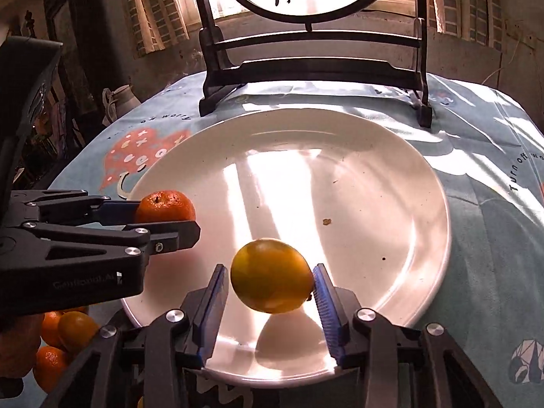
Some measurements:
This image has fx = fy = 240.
Q: If a horizontal line sweeps up the photo from its bottom edge, which would it touch first, the tangerine @ (168, 204) or the yellow fruit @ (271, 278)?
A: The yellow fruit
Q: If a gripper meant to grasp the leftmost of the tangerine @ (168, 204) or the yellow fruit @ (271, 278) in the image slipped onto the other one, which did it end up grasping?
A: The yellow fruit
Q: If pixels are streamed from the bottom row upward, does the tangerine @ (168, 204) arrive after the yellow fruit @ (271, 278)?
A: Yes
Q: For the tangerine @ (168, 204) to come early in a sideways sweep across the picture, which side should the sweep start on, right or left?
A: Left
Q: Suppose someone stood far beyond both objects, looking straight back toward the camera. Which would be farther from them, the yellow fruit @ (271, 278) or the tangerine @ (168, 204)?
A: The yellow fruit
